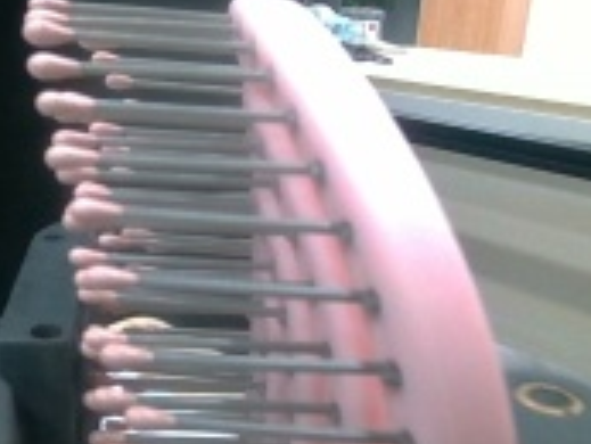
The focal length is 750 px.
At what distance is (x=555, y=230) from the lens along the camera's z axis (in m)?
1.45

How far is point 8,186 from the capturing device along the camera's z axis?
1.53 meters

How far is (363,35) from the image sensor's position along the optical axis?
2047 millimetres

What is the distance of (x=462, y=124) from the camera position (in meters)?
1.14

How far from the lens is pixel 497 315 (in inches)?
61.51

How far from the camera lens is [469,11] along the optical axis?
4.55 meters

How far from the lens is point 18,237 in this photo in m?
1.57

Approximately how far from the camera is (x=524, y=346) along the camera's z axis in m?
1.54

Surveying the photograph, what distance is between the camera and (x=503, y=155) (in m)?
1.10
